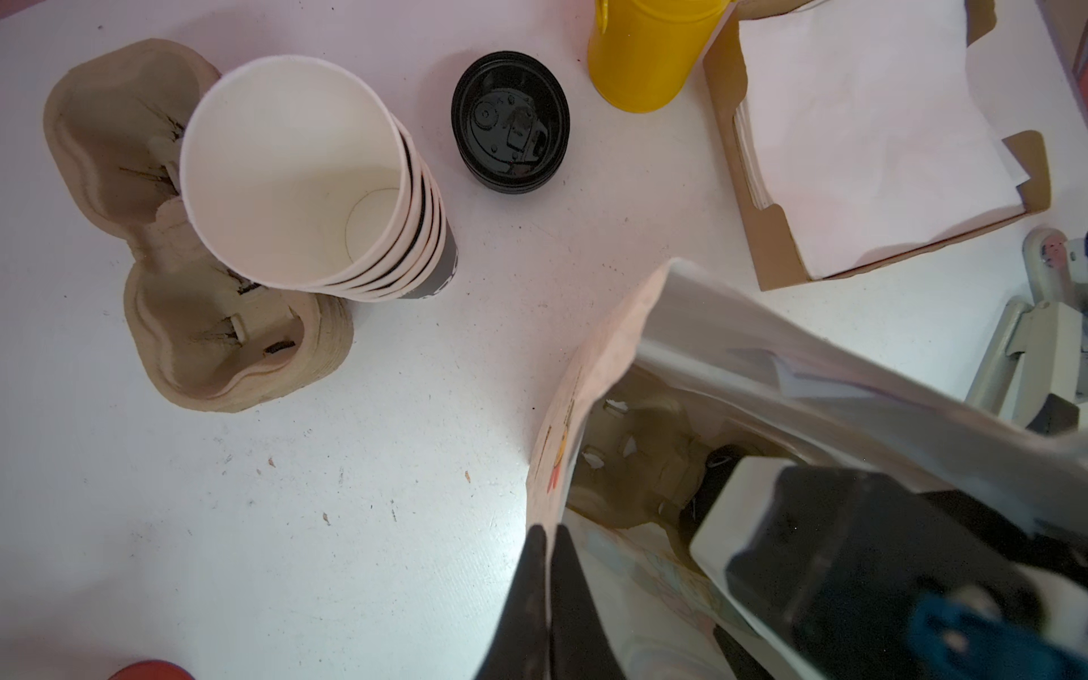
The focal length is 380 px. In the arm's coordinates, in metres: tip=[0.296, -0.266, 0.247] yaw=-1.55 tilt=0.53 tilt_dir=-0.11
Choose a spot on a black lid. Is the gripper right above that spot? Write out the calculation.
Black lid: pixel (511, 114)
Spot straight below the gripper: (525, 414)
Error right in the picture ≈ -0.012 m
Error up in the picture ≈ 0.229 m
Picture right, in the arm's axes = (cos(yaw), sin(yaw)) = (cos(-1.55), sin(-1.55)) = (0.021, -1.000)
Picture up, in the arm's axes = (-sin(yaw), cos(yaw)) = (1.000, 0.021)
Move = error right × picture right + error up × picture up = -0.012 × (0.021, -1.000) + 0.229 × (1.000, 0.021) = (0.229, 0.017) m
Goal = tip + move = (0.296, -0.266) + (0.229, 0.017) = (0.525, -0.249) m
Length of the move = √(0.229² + 0.017²) = 0.230 m
Lined up (within 0.02 m)? 0.230 ≥ 0.02, so no
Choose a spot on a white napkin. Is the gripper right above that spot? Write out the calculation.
White napkin: pixel (874, 143)
Spot straight below the gripper: (525, 414)
Error right in the picture ≈ 0.282 m
Error up in the picture ≈ 0.209 m
Picture right, in the arm's axes = (cos(yaw), sin(yaw)) = (cos(-1.55), sin(-1.55)) = (0.021, -1.000)
Picture up, in the arm's axes = (-sin(yaw), cos(yaw)) = (1.000, 0.021)
Move = error right × picture right + error up × picture up = 0.282 × (0.021, -1.000) + 0.209 × (1.000, 0.021) = (0.215, -0.278) m
Goal = tip + move = (0.296, -0.266) + (0.215, -0.278) = (0.511, -0.544) m
Length of the move = √(0.215² + (-0.278)²) = 0.351 m
Lined up (within 0.02 m)? 0.351 ≥ 0.02, so no
